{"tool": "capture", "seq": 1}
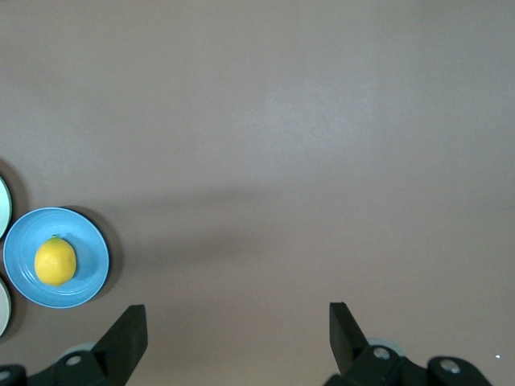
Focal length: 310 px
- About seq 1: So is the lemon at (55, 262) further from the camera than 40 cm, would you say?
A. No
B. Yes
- B
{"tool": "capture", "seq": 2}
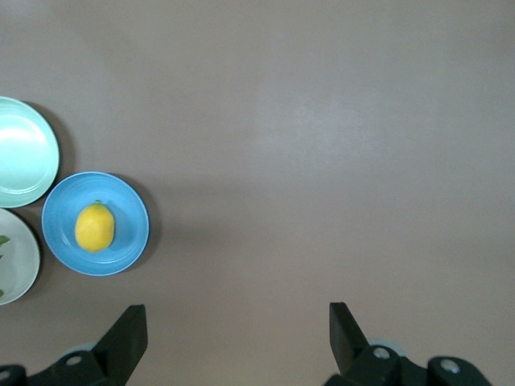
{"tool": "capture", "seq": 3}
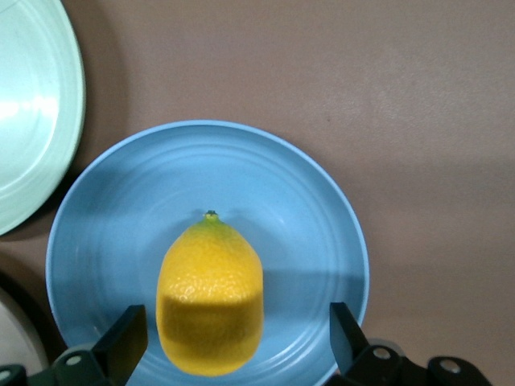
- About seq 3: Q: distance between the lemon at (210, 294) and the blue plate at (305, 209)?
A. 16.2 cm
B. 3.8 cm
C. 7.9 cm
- C
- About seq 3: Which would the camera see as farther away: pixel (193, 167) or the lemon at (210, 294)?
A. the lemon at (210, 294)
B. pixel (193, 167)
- B
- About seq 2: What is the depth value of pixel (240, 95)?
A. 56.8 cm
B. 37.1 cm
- A
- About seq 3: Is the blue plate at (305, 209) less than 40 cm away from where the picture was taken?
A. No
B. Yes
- B
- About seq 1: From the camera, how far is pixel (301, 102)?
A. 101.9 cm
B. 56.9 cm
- B
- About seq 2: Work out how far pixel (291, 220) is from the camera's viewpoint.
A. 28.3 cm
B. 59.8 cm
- B
